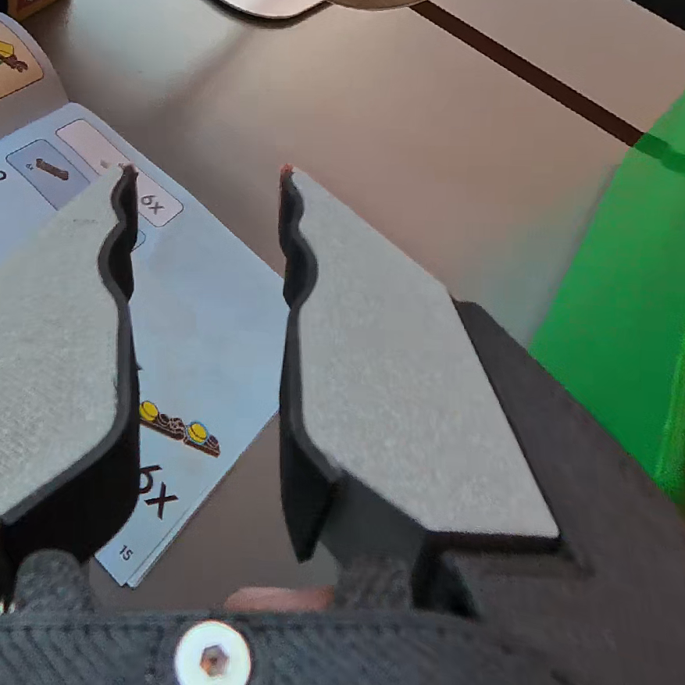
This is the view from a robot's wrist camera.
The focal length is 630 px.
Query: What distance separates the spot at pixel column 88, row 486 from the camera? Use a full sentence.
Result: The spot at pixel column 88, row 486 has a depth from the camera of 6.8cm.
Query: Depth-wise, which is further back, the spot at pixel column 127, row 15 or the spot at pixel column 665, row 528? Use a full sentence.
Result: In this photo, of the spot at pixel column 127, row 15 and the spot at pixel column 665, row 528, the more distant one is the spot at pixel column 127, row 15.
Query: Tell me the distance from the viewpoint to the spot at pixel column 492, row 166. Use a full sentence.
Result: The camera sees the spot at pixel column 492, row 166 at a depth of 29.9cm.
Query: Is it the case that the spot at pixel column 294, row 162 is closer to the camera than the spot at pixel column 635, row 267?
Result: no
